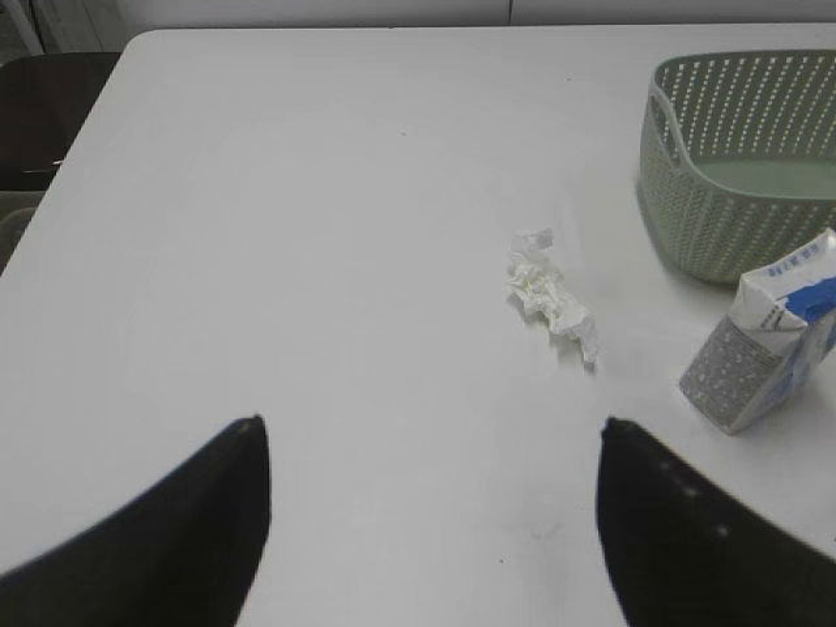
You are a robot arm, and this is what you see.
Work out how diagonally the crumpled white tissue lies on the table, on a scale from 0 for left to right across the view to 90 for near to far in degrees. 67 deg.
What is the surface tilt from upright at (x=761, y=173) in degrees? 89 deg.
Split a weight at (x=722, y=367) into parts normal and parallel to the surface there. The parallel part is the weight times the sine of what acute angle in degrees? 87 deg.
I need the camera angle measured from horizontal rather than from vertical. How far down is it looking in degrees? 52 deg.
